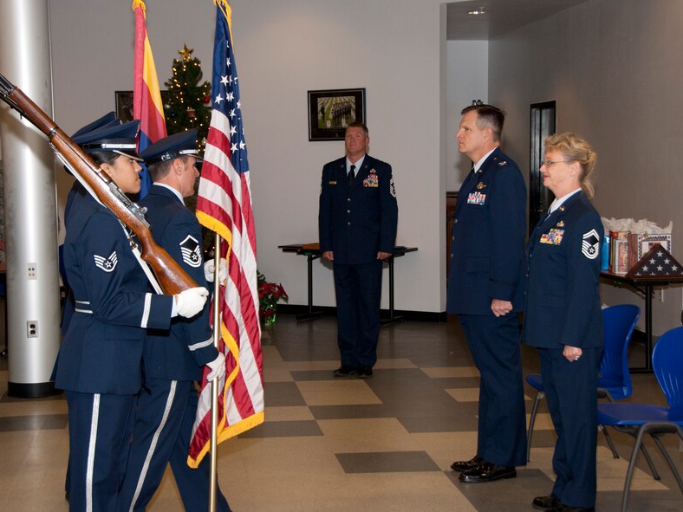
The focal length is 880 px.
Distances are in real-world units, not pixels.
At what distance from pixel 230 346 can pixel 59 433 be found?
2.05 meters

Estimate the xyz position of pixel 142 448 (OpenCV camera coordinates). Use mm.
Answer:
(-657, 636, 2909)

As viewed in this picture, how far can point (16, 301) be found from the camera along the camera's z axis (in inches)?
224

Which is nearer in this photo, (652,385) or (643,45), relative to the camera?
(652,385)

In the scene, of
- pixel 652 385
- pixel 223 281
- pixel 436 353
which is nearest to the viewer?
pixel 223 281

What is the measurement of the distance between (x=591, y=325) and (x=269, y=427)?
2.20m

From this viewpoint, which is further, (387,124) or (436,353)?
(387,124)

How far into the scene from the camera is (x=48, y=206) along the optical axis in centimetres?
568

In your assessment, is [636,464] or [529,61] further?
[529,61]

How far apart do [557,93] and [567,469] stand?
7.02m

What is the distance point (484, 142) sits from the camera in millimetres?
3980

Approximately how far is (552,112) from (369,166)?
184 inches

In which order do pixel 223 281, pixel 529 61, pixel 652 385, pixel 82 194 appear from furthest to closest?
pixel 529 61, pixel 652 385, pixel 223 281, pixel 82 194

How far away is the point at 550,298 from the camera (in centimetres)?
348

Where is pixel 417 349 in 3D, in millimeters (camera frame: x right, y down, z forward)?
(632, 780, 7318)

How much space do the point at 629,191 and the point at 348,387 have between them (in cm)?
357

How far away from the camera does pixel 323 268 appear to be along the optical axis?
9.24 m

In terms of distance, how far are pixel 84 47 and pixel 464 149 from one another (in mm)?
6495

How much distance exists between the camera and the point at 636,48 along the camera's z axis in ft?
25.5

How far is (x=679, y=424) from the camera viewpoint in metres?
3.51

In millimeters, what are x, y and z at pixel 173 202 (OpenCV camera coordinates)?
(-565, -181, 2965)

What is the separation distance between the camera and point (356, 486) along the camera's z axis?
3.99 m

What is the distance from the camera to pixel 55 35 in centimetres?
936
